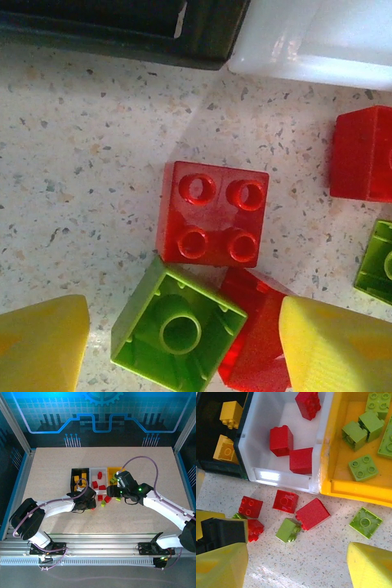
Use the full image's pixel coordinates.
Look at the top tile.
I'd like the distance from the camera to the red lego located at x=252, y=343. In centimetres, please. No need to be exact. Its depth is about 10 centimetres.
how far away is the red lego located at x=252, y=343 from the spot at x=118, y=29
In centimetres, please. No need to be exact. 10 centimetres or so.
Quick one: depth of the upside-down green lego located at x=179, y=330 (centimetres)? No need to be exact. That's 10 centimetres.
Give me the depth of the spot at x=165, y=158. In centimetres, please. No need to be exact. Its depth is about 11 centimetres.
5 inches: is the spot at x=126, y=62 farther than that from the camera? No.
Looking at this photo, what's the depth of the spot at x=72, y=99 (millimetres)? The camera is 105 millimetres from the spot at x=72, y=99.
